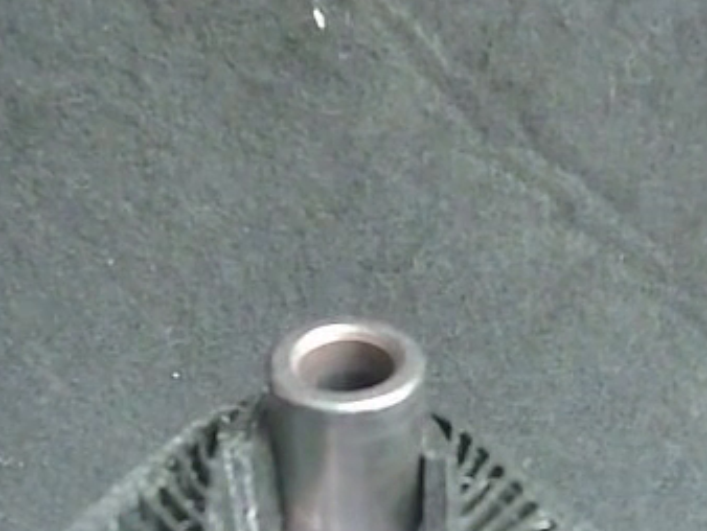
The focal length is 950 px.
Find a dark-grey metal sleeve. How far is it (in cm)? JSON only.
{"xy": [348, 494], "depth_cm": 11.6}
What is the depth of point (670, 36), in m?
0.229
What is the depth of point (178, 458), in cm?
11.3
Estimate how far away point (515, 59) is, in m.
0.222
